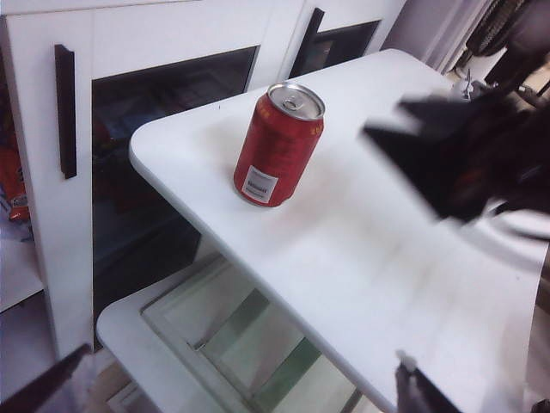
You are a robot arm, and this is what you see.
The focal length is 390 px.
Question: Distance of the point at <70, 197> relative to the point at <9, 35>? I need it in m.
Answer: Around 0.21 metres.

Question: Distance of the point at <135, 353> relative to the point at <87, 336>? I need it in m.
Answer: Around 0.17 metres.

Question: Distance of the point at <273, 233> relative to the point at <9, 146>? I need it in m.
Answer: Around 0.48 metres.

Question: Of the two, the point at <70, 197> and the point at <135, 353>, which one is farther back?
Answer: The point at <135, 353>.

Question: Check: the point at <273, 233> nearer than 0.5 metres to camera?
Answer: Yes.

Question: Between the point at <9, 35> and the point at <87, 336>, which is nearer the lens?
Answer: The point at <9, 35>.

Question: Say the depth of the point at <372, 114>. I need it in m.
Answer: Around 0.62 metres.

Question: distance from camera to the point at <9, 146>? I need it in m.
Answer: Around 0.60 metres.

